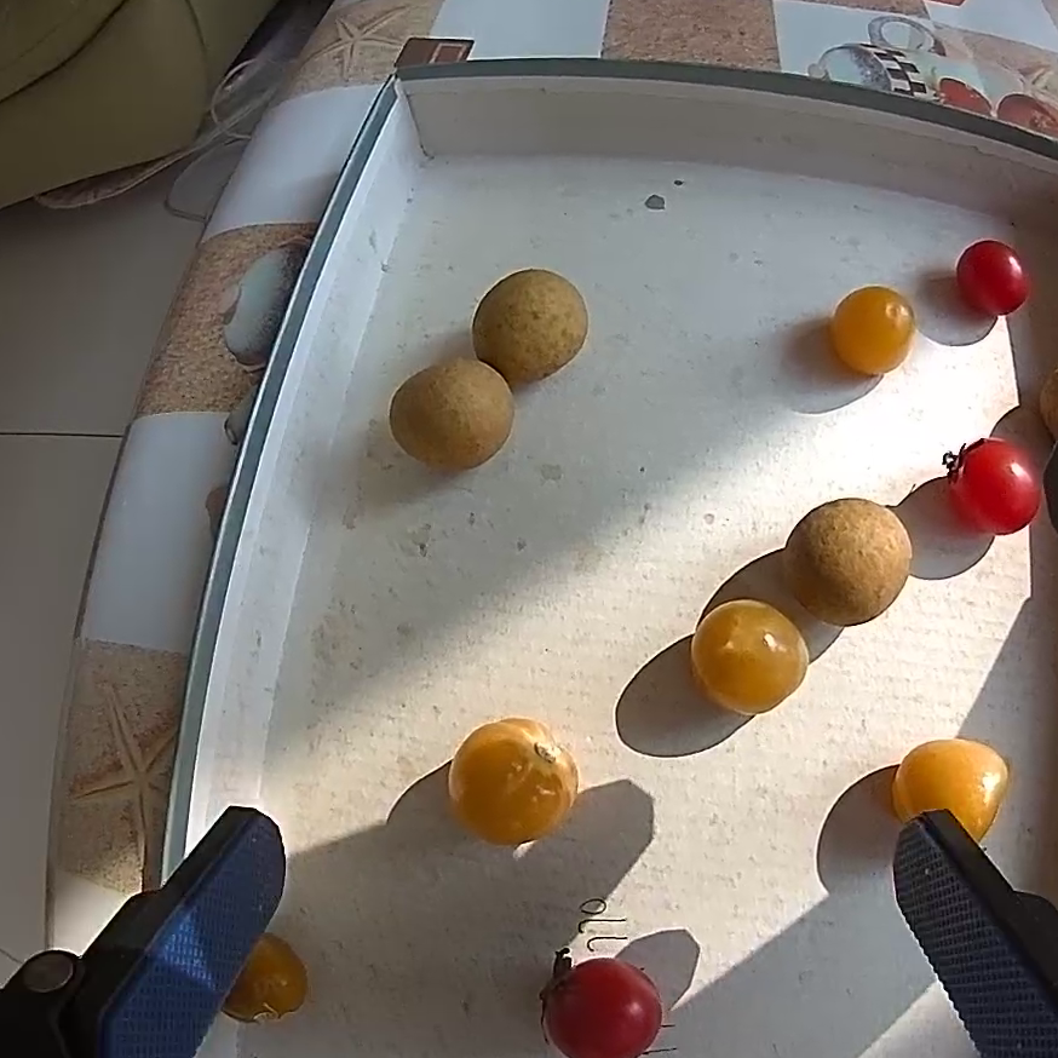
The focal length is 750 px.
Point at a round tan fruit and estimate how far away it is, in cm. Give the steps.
Location: (449, 419)
Edges: (393, 438), (509, 396)
Size in pixels = sqrt((509 - 393)**2 + (438 - 396)**2) = 123 px
Physical size ~ 2.7 cm
Depth = focal length * physical size / size in pixels = 750 * 2.7 / 123 = 16.5 cm
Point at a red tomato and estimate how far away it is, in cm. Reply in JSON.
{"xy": [994, 283], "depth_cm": 15.8}
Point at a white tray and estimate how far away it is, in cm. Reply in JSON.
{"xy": [389, 605], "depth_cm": 16.7}
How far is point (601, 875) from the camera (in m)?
0.150
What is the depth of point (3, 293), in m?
0.956
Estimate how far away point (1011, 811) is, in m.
0.145
